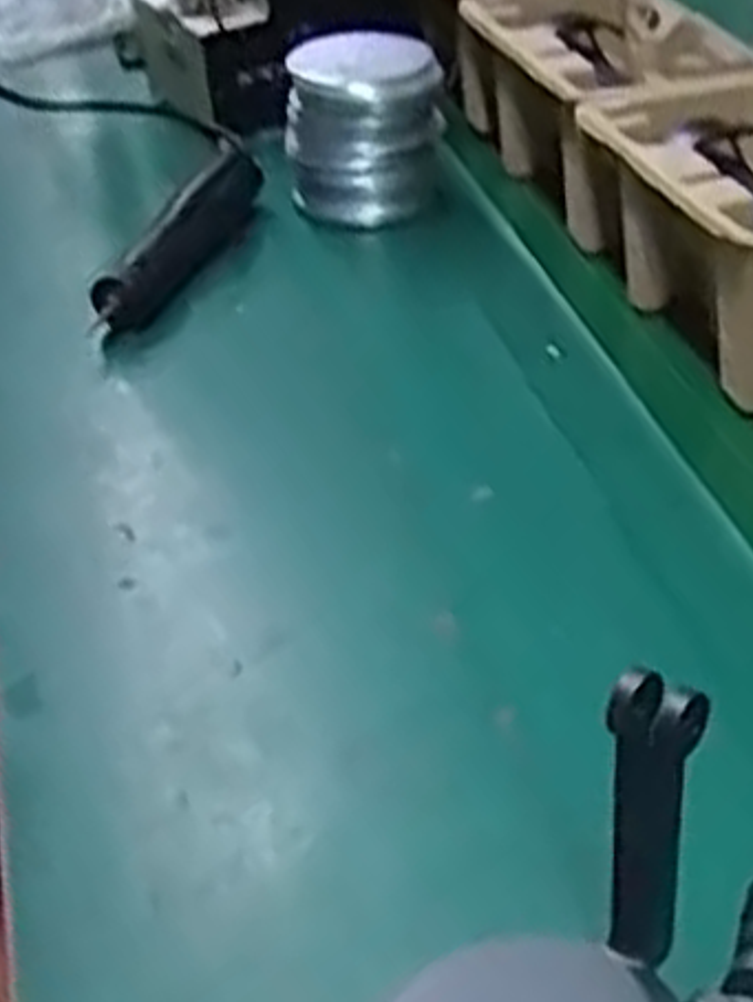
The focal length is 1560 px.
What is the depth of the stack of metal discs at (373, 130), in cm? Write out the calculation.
Edge pixels: (363, 30), (363, 230)
True size ≈ 13.4 cm
Apparent size = 230 − 30 = 200 px
Distance from the camera = focal length × true size / apparent size = 1560 × 13.4 / 200 = 104.5 cm
